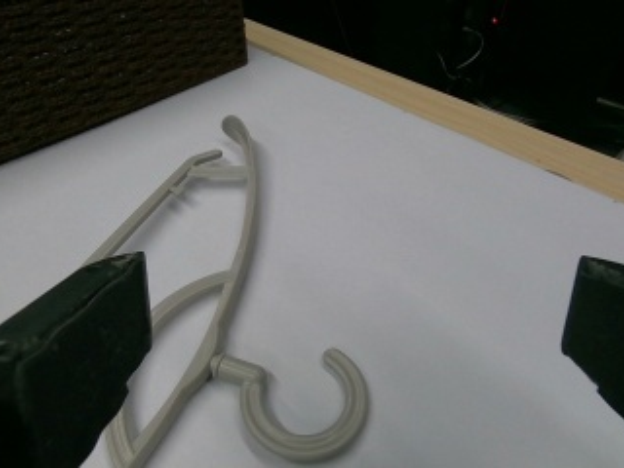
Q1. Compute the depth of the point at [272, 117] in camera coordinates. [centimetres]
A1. 41.3 centimeters from the camera.

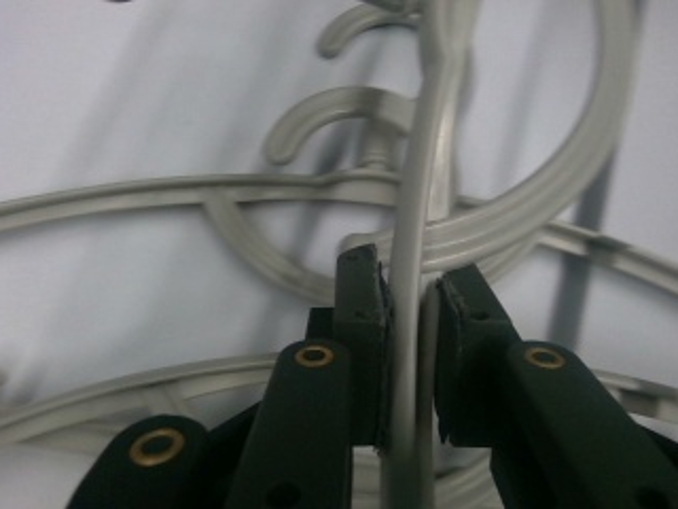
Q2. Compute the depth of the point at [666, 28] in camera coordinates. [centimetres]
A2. 18.8 centimeters from the camera.

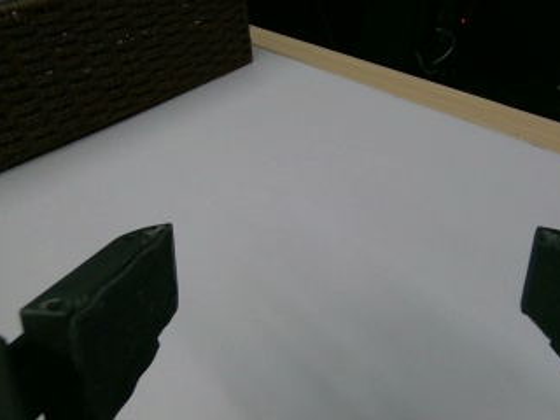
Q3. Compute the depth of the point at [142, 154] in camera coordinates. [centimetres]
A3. 37.2 centimeters from the camera.

